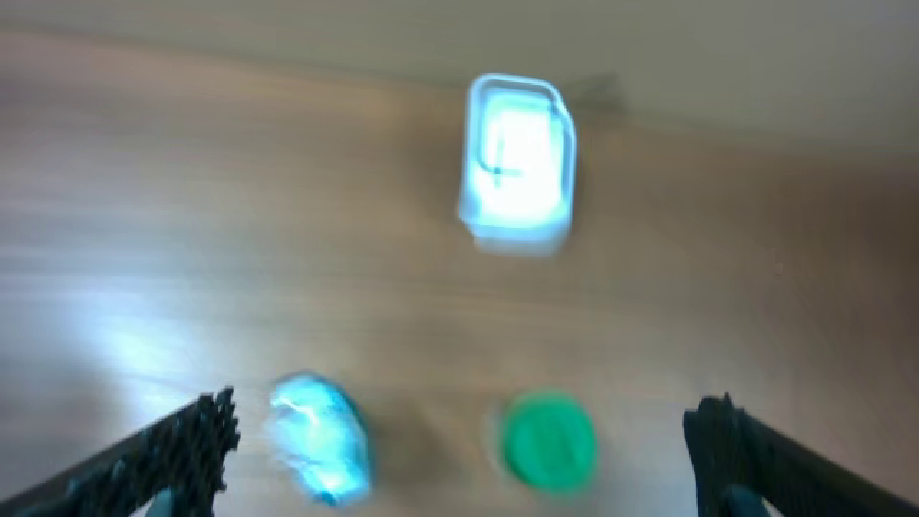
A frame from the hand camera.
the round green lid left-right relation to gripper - right
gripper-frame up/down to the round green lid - down: 7.0 inches
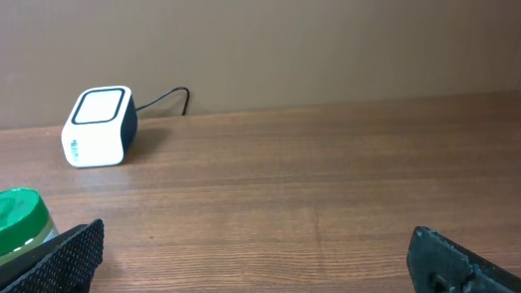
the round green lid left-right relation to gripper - left
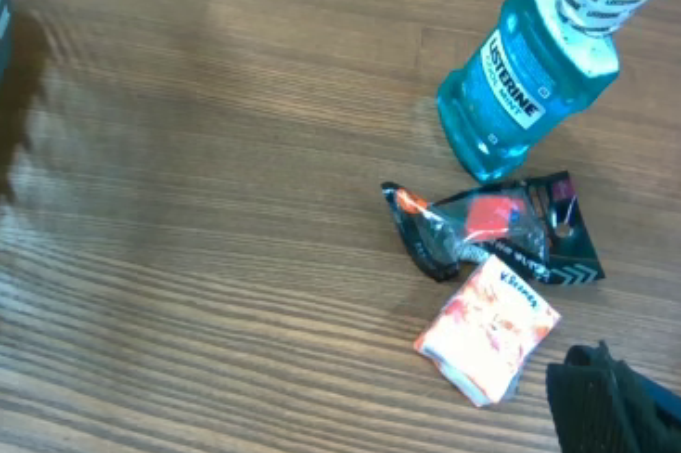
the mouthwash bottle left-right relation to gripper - right
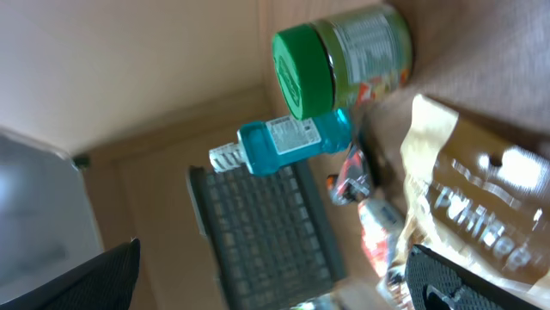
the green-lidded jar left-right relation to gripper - right
